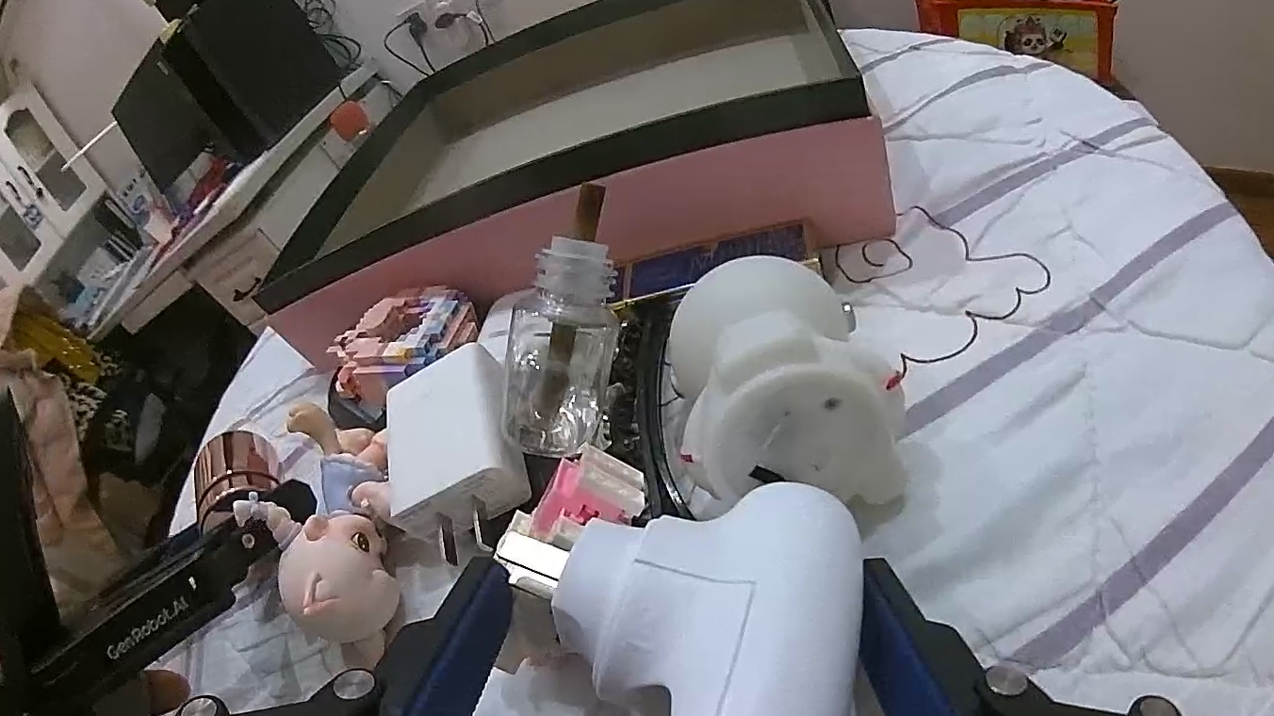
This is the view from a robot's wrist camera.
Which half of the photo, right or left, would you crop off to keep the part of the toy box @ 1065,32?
Left.
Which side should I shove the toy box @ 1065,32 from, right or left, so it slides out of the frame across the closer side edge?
Left.
